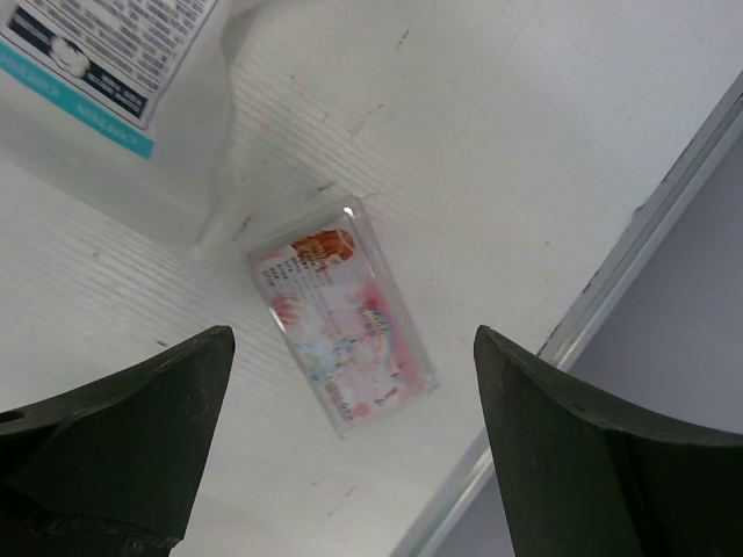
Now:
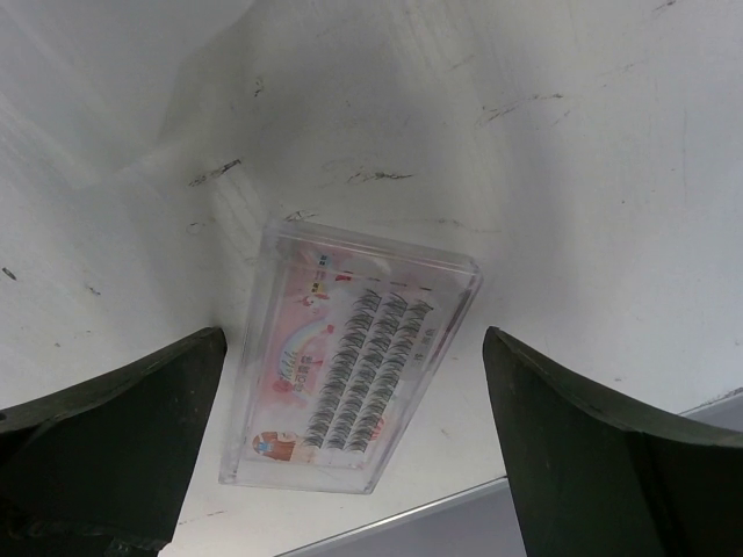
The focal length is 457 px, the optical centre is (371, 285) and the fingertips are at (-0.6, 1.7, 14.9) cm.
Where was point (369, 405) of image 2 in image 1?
[387, 343]
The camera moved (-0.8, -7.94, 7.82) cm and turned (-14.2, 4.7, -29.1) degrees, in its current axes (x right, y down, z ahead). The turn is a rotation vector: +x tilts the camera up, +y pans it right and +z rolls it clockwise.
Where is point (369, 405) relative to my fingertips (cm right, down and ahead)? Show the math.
Match in image 1: (387, 343)
Lens distortion: small
Without the rotation = (387, 343) rotated by (14.2, -4.7, 29.1) degrees = (349, 225)
Shift in y = 225 - 405 = -180 px
Pixels from centre = 225 - 285 = -60 px
Depth = (focal length * move down - pixels from centre * move ahead) / shift = (457 * (-7.94) - (-60) * 7.82) / (-180) = (-3628.58 - (-469.2)) / (-180) = -3159.38 / (-180) = 17.6 cm
Right of the camera = (x - centre x) * depth / focal length = (369 - 371) * 17.6 / 457 = -0.1 cm
Down from the camera = (y - centre y) * depth / focal length = (405 - 285) * 17.6 / 457 = 4.6 cm
Offset = (right, down, depth) - fingertips = (-0.1, 4.6, 17.6) - (-0.6, 1.7, 14.9) = (0.5, 2.9, 2.7) cm
Between the fingers? no
